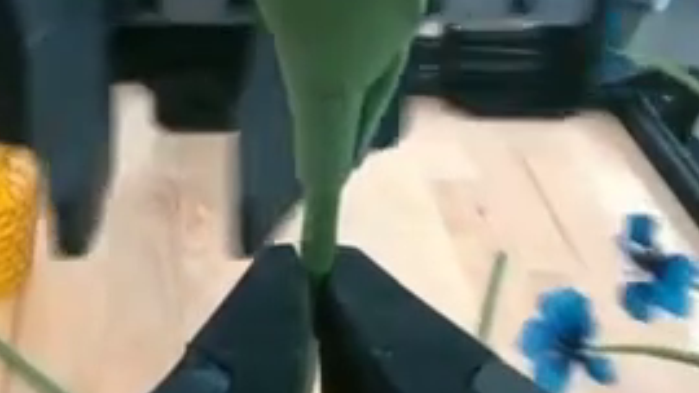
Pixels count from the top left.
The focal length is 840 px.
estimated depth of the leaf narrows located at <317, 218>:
4.1 inches
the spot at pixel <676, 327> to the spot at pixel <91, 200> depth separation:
18.4 inches
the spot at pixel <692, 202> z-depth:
27.3 inches
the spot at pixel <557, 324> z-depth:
12.1 inches
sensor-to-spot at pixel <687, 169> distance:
28.2 inches
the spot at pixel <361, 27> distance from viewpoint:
3.6 inches
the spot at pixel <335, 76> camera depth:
3.7 inches
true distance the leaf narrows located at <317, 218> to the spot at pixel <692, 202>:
25.4 inches
